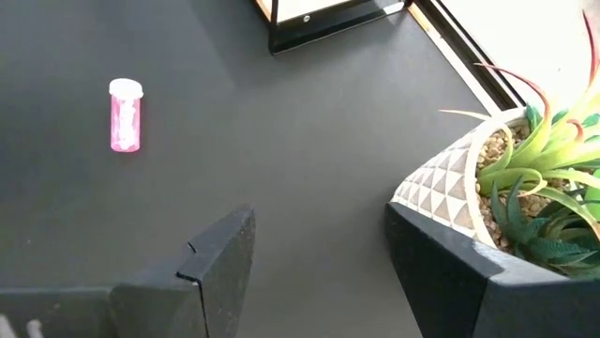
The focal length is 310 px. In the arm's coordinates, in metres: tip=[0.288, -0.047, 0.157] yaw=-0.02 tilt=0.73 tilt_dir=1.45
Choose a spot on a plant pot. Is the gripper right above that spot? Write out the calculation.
Plant pot: pixel (450, 188)
Where the gripper would land: (292, 258)
Offset right in the picture: about 0.088 m
Offset up in the picture: about 0.035 m
Picture right, in the arm's axes = (cos(yaw), sin(yaw)) = (cos(-0.02), sin(-0.02)) = (1.000, -0.020)
Picture up, in the arm's axes = (-sin(yaw), cos(yaw)) = (0.020, 1.000)
Move = offset right * picture right + offset up * picture up = 0.088 * (1.000, -0.020) + 0.035 * (0.020, 1.000) = (0.089, 0.033) m
New position = tip + move = (0.288, -0.047) + (0.089, 0.033) = (0.377, -0.014) m
Distance to move = sqrt(0.089^2 + 0.033^2) = 0.095 m
Lined up (within 0.02 m)? 0.095 >= 0.02, so no
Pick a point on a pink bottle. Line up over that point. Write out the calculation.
Pink bottle: pixel (126, 115)
Where the gripper would land: (292, 258)
Offset right in the picture: about -0.153 m
Offset up in the picture: about 0.119 m
Picture right, in the arm's axes = (cos(yaw), sin(yaw)) = (cos(-0.02), sin(-0.02)) = (1.000, -0.020)
Picture up, in the arm's axes = (-sin(yaw), cos(yaw)) = (0.020, 1.000)
Move = offset right * picture right + offset up * picture up = -0.153 * (1.000, -0.020) + 0.119 * (0.020, 1.000) = (-0.151, 0.122) m
New position = tip + move = (0.288, -0.047) + (-0.151, 0.122) = (0.137, 0.075) m
Distance to move = sqrt((-0.151)^2 + 0.122^2) = 0.194 m
Lined up before moving (within 0.02 m)? 0.194 >= 0.02, so no
